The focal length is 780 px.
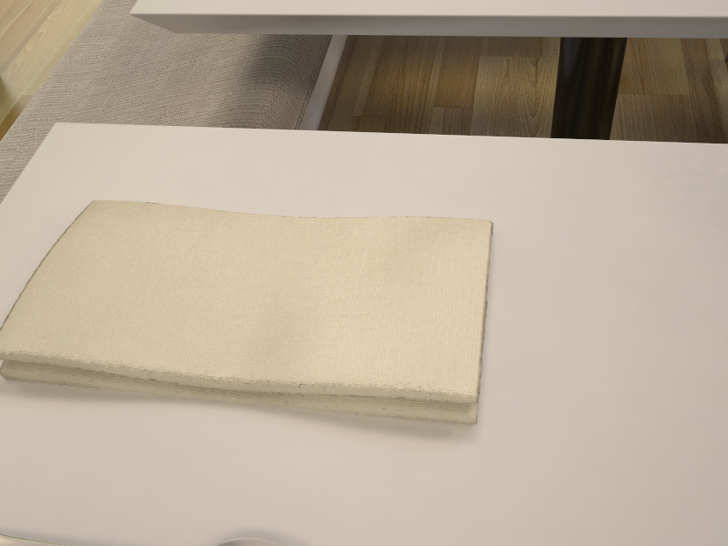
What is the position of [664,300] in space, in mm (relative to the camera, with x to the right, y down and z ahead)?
(172, 16, 444)

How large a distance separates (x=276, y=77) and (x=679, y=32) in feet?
1.82

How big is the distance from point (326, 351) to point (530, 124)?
1427mm

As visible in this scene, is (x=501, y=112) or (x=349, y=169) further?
(x=501, y=112)

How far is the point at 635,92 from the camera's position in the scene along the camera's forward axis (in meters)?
1.78

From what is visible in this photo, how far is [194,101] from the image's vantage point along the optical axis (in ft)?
3.48

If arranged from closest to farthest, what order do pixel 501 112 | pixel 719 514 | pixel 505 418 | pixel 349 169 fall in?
pixel 719 514, pixel 505 418, pixel 349 169, pixel 501 112

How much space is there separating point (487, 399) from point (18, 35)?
222 centimetres

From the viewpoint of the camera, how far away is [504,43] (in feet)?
6.42

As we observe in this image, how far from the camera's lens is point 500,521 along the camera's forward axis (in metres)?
0.37

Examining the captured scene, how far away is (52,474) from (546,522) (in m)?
0.25

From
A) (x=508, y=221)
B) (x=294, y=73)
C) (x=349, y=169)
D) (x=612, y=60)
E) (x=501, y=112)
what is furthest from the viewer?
(x=501, y=112)

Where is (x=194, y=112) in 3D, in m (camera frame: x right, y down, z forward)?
(-0.23, -0.22, 1.04)

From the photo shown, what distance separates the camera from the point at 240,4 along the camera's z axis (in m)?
0.71

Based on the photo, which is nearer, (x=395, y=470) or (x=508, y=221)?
(x=395, y=470)

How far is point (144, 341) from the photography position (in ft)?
1.43

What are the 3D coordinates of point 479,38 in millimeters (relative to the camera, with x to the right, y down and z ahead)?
(298, -601, 1979)

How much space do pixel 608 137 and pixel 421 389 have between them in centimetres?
105

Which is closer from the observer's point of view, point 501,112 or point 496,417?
point 496,417

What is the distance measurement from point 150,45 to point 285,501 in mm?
1027

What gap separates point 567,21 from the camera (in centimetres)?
66

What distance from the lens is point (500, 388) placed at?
42 centimetres

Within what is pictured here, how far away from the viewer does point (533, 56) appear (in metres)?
1.91
